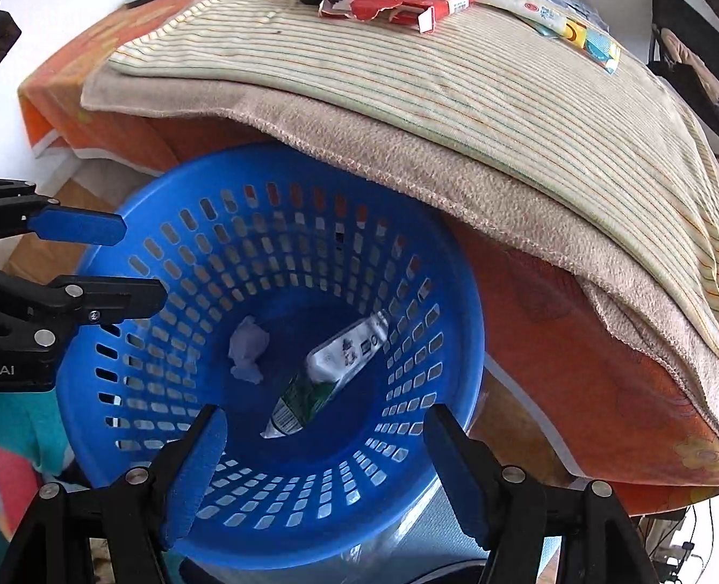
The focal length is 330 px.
Query: Which is at less depth: the spot at pixel column 342, row 230 or the spot at pixel column 93, row 143?
Result: the spot at pixel column 342, row 230
Query: Please give distance of the spot at pixel column 202, row 301 from the spot at pixel column 112, row 195. Answer in centimetres. Roughly is fine.
Result: 44 cm
Query: For this image, determine the depth of the spot at pixel column 241, row 207. Answer in centimetres. Roughly is fine.
Result: 24 cm
Query: the spot at pixel column 151, row 258 further than 12 cm from cam
Reply YES or NO.
Result: YES
